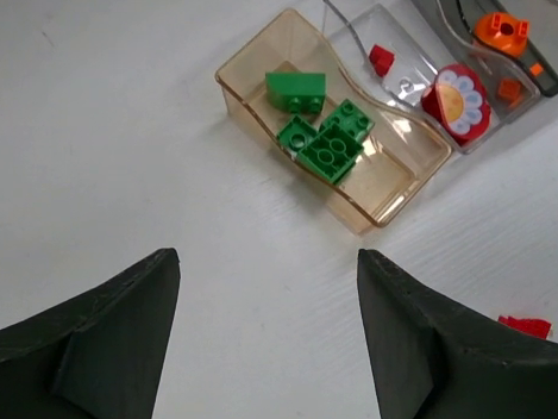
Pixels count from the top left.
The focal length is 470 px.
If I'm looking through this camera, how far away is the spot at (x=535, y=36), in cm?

That's 40.5 cm.

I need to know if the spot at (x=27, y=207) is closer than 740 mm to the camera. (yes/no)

yes

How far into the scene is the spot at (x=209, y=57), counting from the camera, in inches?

The depth is 15.9 in.

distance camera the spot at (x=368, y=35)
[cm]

Estimated at 41.2 cm.

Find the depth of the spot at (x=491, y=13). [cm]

About 40.7 cm from the camera.

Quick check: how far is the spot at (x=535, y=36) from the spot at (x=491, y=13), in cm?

Around 4.3 cm.

